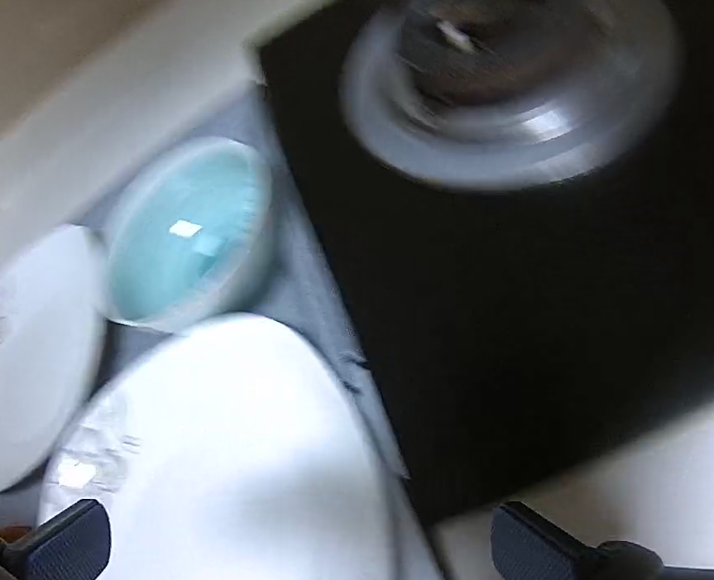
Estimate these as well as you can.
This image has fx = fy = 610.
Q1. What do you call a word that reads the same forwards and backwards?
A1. A word that reads the same in both directions is called a palindrome.

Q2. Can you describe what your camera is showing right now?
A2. I see a slightly blurry view of a bowl with a teal inside and two white plates resting on a grey surface. Next to them is a flat black panel with a round, shiny metallic object on it. The dark tips of my gripper show at the bottom of the view.

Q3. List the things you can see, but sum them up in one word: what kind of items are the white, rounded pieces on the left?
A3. Dishware

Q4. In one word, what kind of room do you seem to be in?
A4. Kitchen

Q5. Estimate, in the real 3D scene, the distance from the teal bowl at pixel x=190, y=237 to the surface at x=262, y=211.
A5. 3.5 inches

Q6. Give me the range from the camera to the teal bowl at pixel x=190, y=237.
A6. 15.1 inches

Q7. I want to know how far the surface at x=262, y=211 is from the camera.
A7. 12.4 inches

